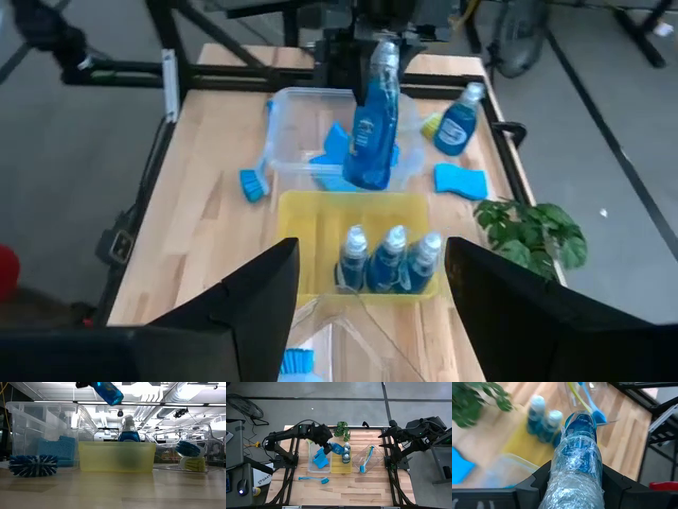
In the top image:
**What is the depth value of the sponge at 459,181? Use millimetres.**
Depth: 701 millimetres.

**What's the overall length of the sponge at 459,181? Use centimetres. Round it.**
Probably 11 centimetres.

